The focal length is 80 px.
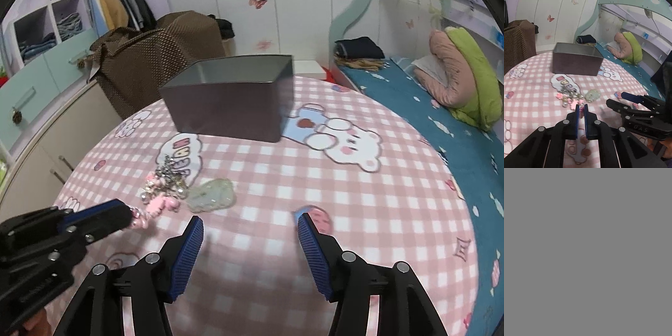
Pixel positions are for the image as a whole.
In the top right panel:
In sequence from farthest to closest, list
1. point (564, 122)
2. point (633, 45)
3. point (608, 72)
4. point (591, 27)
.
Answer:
1. point (591, 27)
2. point (633, 45)
3. point (608, 72)
4. point (564, 122)

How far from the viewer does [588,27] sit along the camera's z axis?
1.312m

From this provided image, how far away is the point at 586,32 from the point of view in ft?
4.518

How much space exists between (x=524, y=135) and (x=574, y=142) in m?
0.094

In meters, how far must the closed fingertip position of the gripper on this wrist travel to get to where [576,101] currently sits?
0.048

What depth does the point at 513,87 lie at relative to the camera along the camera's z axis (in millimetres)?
144

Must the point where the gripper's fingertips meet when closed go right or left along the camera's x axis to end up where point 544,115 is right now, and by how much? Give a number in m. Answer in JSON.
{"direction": "left", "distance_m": 0.075}

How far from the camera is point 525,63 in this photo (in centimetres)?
22.0

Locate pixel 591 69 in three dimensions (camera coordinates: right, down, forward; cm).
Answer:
(1.1, -4.5, 23.8)

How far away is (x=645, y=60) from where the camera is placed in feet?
4.501

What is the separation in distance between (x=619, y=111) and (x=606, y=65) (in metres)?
0.256

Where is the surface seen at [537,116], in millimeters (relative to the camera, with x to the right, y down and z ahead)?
(-97, 63, 123)

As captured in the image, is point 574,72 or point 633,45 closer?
point 574,72

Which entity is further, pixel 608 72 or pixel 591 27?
pixel 591 27

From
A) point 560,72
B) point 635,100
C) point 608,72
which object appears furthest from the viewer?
point 608,72

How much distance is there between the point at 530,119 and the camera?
11.3cm

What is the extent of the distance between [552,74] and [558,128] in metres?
0.182

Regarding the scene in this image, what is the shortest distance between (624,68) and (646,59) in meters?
0.831

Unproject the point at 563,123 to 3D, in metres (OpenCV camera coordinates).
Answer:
(-0.025, 0.041, 0.073)

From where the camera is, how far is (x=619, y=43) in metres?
1.302

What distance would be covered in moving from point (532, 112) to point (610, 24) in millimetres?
2049

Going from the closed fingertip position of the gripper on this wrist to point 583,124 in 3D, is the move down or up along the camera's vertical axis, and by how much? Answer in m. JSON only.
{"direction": "down", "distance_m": 0.039}

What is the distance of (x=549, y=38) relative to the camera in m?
1.128

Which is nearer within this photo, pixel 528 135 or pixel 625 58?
pixel 528 135

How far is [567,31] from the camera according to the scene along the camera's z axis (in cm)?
122.0

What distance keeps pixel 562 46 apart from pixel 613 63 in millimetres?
250

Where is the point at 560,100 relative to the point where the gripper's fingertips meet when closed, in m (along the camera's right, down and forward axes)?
(-0.051, -0.003, 0.036)
